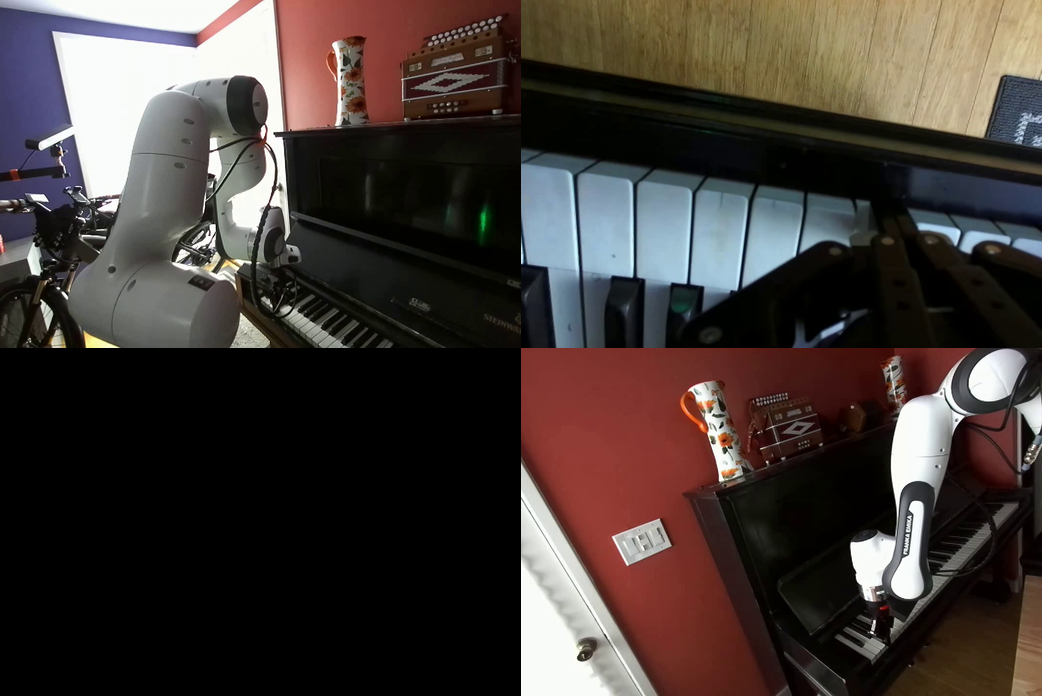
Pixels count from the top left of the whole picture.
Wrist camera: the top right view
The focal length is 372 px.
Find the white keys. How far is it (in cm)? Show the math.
Pixel: (721, 234)
Edge pixels: (692, 241), (743, 248)
Size in the image = √((743 - 692)² + (248 - 241)²) = 51 px
Physical size ≈ 2.2 cm
Depth = focal length × physical size / size in the image = 372 × 2.2 / 51 = 16.0 cm
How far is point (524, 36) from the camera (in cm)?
84.3
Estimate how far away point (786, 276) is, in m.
0.11
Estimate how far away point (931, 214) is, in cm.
17.7
